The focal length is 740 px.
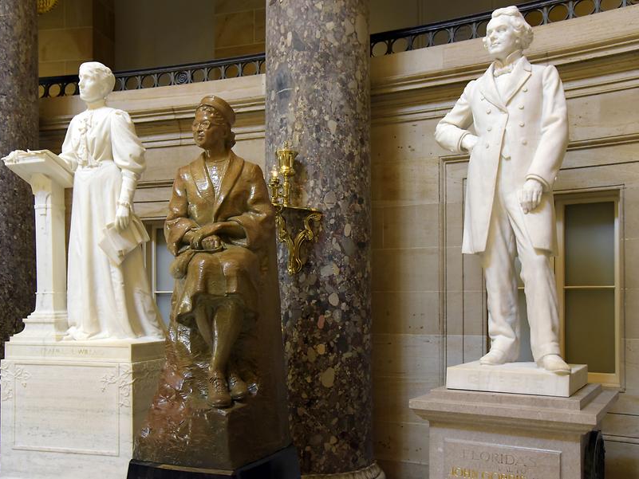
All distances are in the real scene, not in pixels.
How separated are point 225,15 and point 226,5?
0.13 meters

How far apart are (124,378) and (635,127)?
4.02 metres

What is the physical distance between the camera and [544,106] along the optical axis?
4058 millimetres

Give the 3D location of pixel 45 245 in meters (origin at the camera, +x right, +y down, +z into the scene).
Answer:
(-2.02, 0.04, 5.49)

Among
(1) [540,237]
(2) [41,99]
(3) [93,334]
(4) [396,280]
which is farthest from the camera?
(2) [41,99]

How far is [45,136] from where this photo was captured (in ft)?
25.4

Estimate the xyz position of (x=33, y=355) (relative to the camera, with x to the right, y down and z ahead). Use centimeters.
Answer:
(-201, 81, 522)

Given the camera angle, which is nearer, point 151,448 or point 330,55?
point 151,448

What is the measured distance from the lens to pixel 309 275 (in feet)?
17.8

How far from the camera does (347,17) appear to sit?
5626 millimetres

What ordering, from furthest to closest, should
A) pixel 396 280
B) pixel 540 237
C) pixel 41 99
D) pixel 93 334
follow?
pixel 41 99 → pixel 396 280 → pixel 93 334 → pixel 540 237

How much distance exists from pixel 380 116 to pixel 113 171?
2.31 m

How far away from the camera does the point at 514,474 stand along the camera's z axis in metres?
3.72

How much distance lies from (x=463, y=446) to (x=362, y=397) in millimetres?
1676

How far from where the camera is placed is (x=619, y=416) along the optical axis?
5301 mm

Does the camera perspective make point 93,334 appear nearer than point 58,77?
Yes

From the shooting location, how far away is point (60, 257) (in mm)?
5540

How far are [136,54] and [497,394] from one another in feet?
25.6

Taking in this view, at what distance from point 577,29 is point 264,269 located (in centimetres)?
306

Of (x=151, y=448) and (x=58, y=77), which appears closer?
(x=151, y=448)

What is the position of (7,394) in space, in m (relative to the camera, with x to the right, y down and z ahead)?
(-2.17, 1.08, 5.18)

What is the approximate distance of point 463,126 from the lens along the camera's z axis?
4468 mm

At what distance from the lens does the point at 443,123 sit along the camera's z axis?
4.44 m
